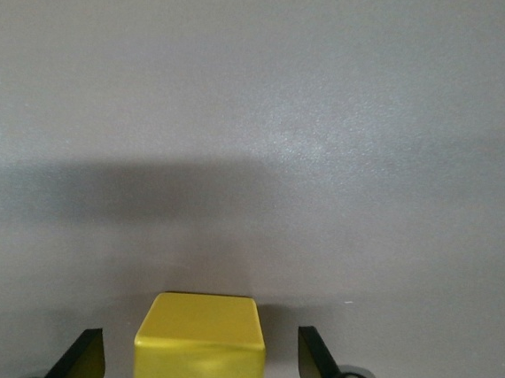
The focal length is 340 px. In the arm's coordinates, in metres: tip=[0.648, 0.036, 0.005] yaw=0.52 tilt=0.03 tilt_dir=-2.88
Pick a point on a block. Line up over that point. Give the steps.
Block: at (199, 328)
Where the gripper would land: (201, 335)
Offset right in the image ≈ 0.001 m
Offset up in the image ≈ 0.011 m
Image right, in the arm's axes = (cos(yaw), sin(yaw)) = (cos(0.52), sin(0.52)) = (0.868, 0.497)
Image up, in the arm's axes = (-sin(yaw), cos(yaw)) = (-0.497, 0.868)
Move = offset right × image right + offset up × image up = 0.001 × (0.868, 0.497) + 0.011 × (-0.497, 0.868) = (-0.005, 0.010) m
New position = tip + move = (0.648, 0.036) + (-0.005, 0.010) = (0.643, 0.046) m
Length of the move = √((-0.005)² + 0.010²) = 0.011 m
Already lined up (within 0.02 m)? 0.011 < 0.02, so yes
